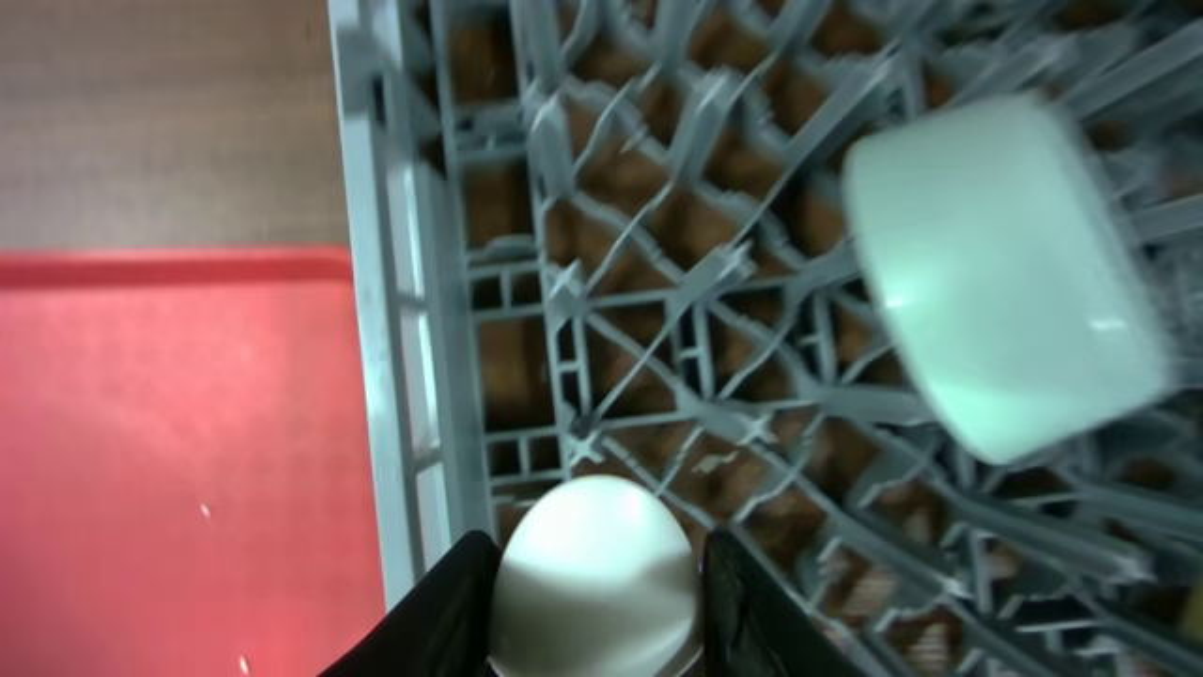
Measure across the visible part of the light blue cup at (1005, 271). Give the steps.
True span ~ 9.7 cm
Endpoints: (938, 114), (1075, 433)
Span in pixels = sqrt((1075 - 938)**2 + (433 - 114)**2) = 347 px
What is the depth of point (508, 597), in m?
0.087
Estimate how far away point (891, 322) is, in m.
0.162
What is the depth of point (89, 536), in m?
0.275
